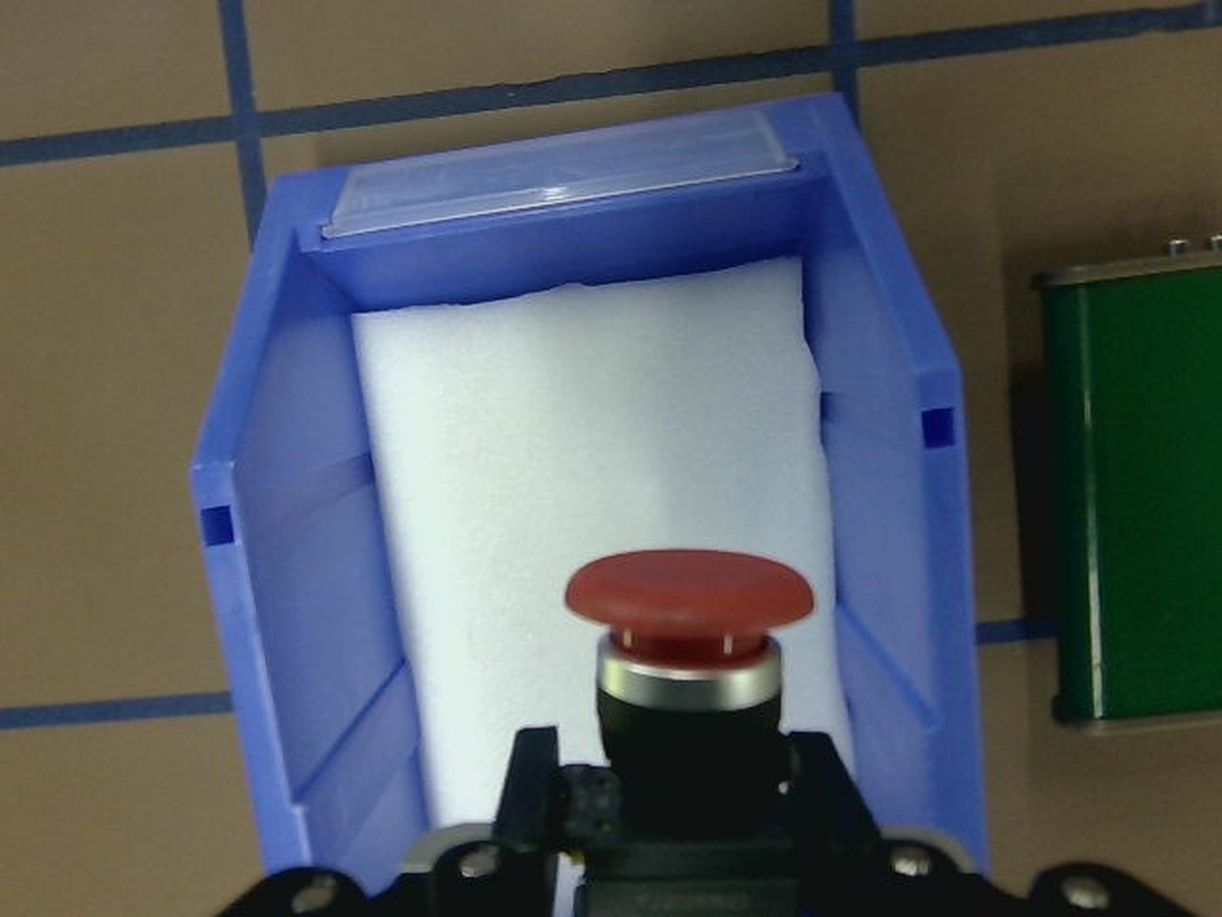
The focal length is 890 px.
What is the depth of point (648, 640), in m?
0.13
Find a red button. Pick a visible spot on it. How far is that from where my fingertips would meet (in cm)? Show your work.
Where the fingertips would meet: pixel (684, 779), depth ~ 16.0 cm
Red button: pixel (676, 606), depth ~ 13.0 cm
Ahead = object depth - fingertip depth = 13.0 - 16.0 = -3.0 cm
Right of the fingertips ~ -0.4 cm
Down from the fingertips ~ -3.6 cm
Straight-line distance = sqrt(ahead**2 + right**2 + down**2) = sqrt((-3.0)**2 + (-0.4)**2 + (-3.6)**2) = 4.7 cm
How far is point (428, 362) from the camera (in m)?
0.34
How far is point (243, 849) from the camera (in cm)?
39.4
